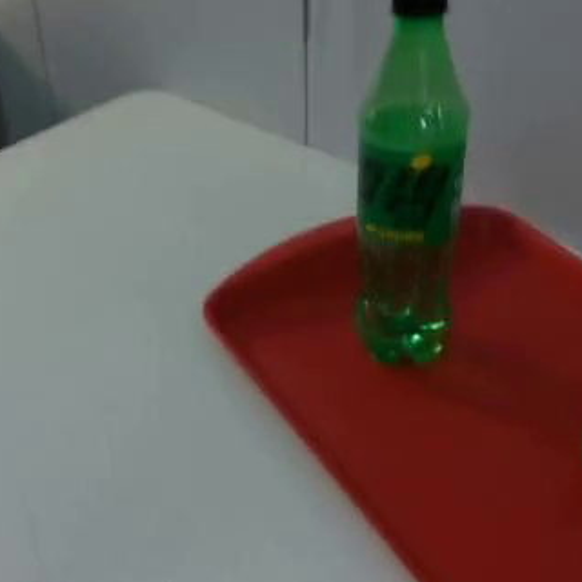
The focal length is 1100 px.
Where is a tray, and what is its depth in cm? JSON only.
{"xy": [453, 451], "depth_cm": 65.6}
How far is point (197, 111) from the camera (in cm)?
106.0
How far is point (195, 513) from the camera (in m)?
0.642
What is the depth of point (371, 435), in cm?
67.4
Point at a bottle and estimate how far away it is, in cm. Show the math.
Position in the image: (413, 122)
Edges: (361, 165), (463, 168)
Span in the image = sqrt((463 - 361)^2 + (168 - 165)^2) = 102 px
True span: about 5.7 cm
Depth = focal length * true span / span in the image = 1100 * 5.7 / 102 = 61.5 cm
